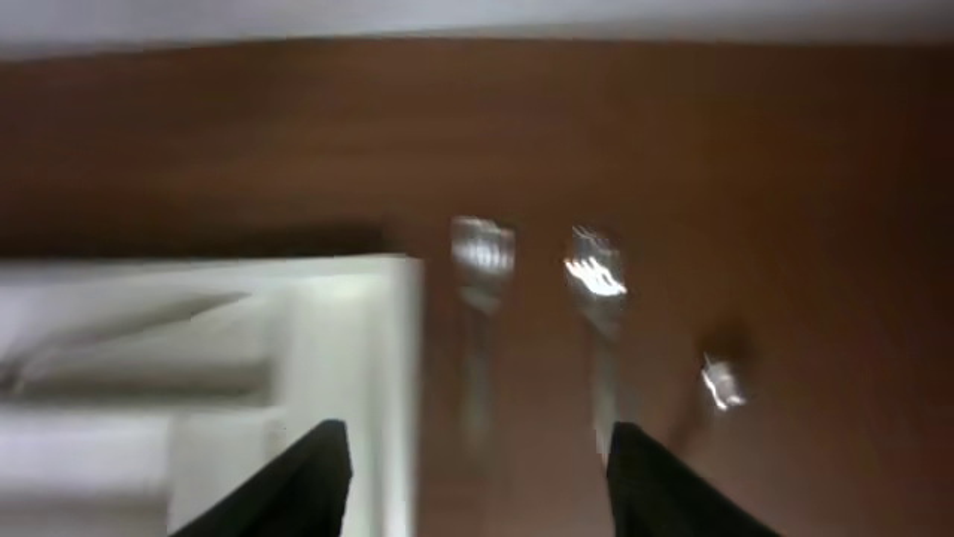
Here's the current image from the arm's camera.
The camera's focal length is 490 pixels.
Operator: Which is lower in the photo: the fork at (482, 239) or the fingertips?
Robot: The fingertips.
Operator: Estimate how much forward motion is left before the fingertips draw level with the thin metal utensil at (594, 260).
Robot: 296 millimeters.
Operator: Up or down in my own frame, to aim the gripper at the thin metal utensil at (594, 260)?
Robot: Down.
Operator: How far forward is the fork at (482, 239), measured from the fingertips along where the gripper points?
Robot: 311 millimeters.
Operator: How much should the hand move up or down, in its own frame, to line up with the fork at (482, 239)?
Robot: Down: 78 millimeters.
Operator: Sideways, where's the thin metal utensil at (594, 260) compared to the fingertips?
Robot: Right: 98 millimeters.
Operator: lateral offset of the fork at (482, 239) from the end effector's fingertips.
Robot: Right: 6 millimeters.
